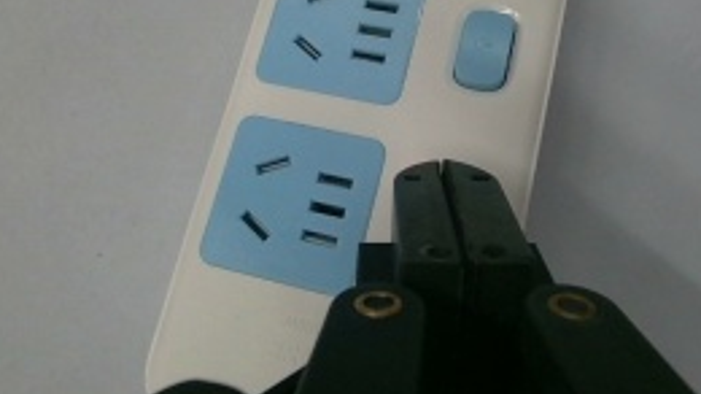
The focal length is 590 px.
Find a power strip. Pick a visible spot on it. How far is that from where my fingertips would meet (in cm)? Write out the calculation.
Where the fingertips would meet: at (425, 209), depth ≈ 11.2 cm
Power strip: at (376, 85), depth ≈ 12.8 cm
Ahead = object depth − fingertip depth = 12.8 − 11.2 = 1.6 cm
Right of the fingertips ≈ -0.9 cm
Down from the fingertips ≈ -2.6 cm
Total distance = √(ahead² + right² + down²) = √(1.6² + (-0.9)² + (-2.6)²) = 3.2 cm
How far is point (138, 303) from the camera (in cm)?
15.5
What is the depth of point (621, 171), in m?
0.15
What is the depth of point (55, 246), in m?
0.16
